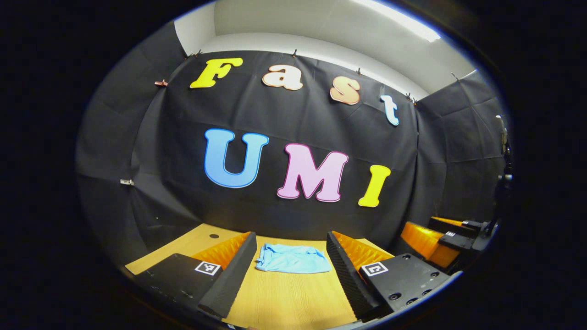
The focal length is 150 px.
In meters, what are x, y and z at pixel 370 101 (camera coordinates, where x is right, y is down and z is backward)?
(0.430, -0.442, -0.705)

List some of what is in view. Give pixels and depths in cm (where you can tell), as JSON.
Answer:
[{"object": "table", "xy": [289, 302]}, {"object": "shirt", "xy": [293, 259], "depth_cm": 53.0}]

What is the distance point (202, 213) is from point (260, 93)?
77.7cm

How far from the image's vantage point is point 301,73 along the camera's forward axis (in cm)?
67.4

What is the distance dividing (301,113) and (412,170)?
2.546ft

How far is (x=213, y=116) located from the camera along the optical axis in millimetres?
584

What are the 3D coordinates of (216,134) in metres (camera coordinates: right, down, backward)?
(-0.366, -0.177, -0.589)

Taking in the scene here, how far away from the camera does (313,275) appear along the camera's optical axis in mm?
413

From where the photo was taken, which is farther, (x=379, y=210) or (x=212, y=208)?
(x=379, y=210)

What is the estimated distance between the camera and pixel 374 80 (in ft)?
2.351

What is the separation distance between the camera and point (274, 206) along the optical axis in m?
0.676

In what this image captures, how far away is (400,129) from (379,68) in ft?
2.041

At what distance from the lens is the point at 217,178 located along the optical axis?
0.605m

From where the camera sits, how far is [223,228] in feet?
2.282

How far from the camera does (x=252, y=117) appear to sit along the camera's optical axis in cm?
62.5

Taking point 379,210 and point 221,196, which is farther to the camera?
point 379,210

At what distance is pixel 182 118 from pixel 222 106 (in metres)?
0.237
